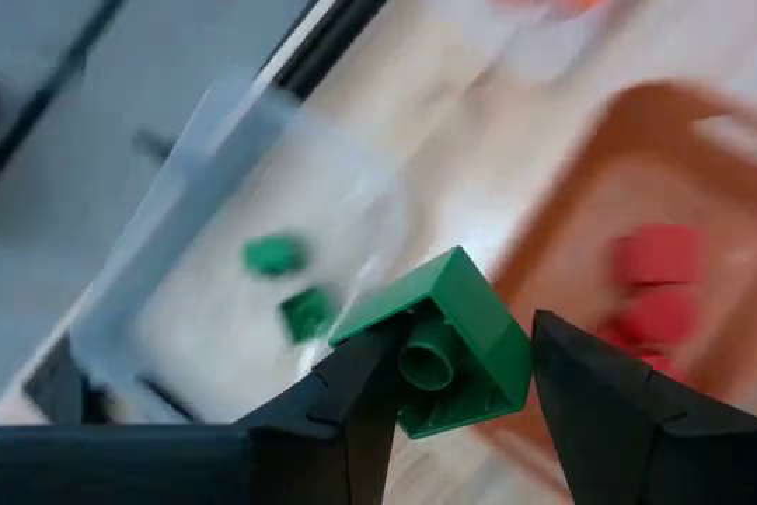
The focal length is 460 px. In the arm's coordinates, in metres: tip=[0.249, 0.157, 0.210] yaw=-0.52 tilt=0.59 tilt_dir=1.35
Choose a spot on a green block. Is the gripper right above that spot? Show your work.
Green block: pixel (466, 321)
Where the gripper would land: (463, 336)
Error right in the image: about 0.003 m
Error up in the image: about 0.002 m
Image right, in the arm's axes = (cos(yaw), sin(yaw)) = (cos(-0.52), sin(-0.52)) = (0.868, -0.497)
Image up, in the arm's axes = (-sin(yaw), cos(yaw)) = (0.497, 0.868)
Move = error right * image right + error up * image up = 0.003 * (0.868, -0.497) + 0.002 * (0.497, 0.868) = (0.004, 0.000) m
Goal = tip + move = (0.249, 0.157) + (0.004, 0.000) = (0.253, 0.157) m
Length of the move = sqrt(0.004^2 + 0.000^2) = 0.004 m
Lined up (within 0.02 m)? 0.004 < 0.02, so yes
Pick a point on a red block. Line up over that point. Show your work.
Red block: pixel (659, 253)
Where the gripper would land: (463, 336)
Error right in the image: about 0.088 m
Error up in the image: about 0.048 m
Image right, in the arm's axes = (cos(yaw), sin(yaw)) = (cos(-0.52), sin(-0.52)) = (0.868, -0.497)
Image up, in the arm's axes = (-sin(yaw), cos(yaw)) = (0.497, 0.868)
Move = error right * image right + error up * image up = 0.088 * (0.868, -0.497) + 0.048 * (0.497, 0.868) = (0.100, -0.002) m
Goal = tip + move = (0.249, 0.157) + (0.100, -0.002) = (0.349, 0.155) m
Length of the move = sqrt(0.100^2 + (-0.002)^2) = 0.100 m
Lined up before moving (within 0.02 m)? 0.100 >= 0.02, so no
